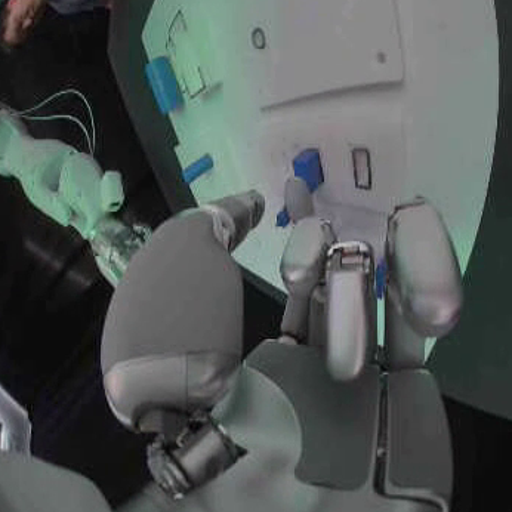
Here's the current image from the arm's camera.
Determine the physical width of the small blue block near <307, 167>. [mm] Just the number.
Answer: 27
What's the distance to the small blue block near <307, 167> from the camera position? [mm] Just the number.
Answer: 132
